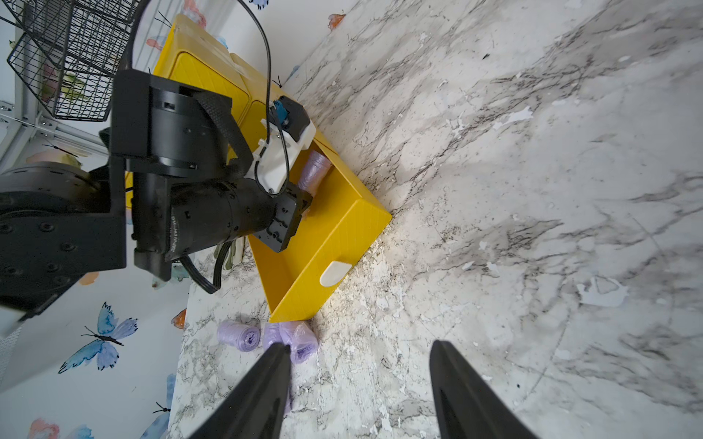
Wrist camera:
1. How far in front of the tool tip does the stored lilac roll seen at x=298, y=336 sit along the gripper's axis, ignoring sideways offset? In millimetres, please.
Approx. 149 mm
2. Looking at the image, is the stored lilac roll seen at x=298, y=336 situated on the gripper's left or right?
Left
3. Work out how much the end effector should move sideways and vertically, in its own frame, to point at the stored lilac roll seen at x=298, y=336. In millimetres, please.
Left: 69 mm; down: 171 mm
